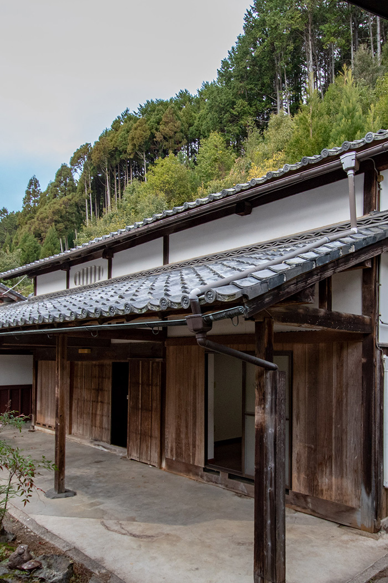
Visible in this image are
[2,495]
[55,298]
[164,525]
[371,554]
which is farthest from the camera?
[55,298]

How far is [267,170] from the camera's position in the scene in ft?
66.3

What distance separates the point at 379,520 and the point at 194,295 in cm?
380

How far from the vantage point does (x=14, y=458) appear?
4.94 m

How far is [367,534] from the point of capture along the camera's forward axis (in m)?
4.85

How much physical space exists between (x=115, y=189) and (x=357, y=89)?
29.5 m

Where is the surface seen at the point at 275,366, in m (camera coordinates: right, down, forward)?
(0.66, 0.61, 3.48)

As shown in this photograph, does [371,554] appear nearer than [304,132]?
Yes

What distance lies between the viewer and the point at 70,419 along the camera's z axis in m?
10.7

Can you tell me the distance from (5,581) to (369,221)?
5.49 metres

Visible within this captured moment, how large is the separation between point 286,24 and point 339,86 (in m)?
10.4

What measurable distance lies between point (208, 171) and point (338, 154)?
933 inches

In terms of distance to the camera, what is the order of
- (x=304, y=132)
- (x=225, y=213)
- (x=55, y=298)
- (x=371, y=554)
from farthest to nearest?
1. (x=304, y=132)
2. (x=55, y=298)
3. (x=225, y=213)
4. (x=371, y=554)

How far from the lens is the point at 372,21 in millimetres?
28453

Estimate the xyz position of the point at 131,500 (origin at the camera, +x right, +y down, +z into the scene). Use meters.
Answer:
(-0.92, 3.04, 6.27)

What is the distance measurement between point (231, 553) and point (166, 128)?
38.5 m

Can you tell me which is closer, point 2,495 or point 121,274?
point 2,495

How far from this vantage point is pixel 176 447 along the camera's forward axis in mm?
7461

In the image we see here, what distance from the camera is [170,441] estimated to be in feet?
24.9

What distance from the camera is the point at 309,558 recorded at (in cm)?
440

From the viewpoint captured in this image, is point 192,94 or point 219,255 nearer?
point 219,255

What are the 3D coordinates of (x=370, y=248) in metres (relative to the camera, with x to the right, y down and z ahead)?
(1.91, -0.46, 4.65)

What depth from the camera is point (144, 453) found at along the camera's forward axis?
814cm
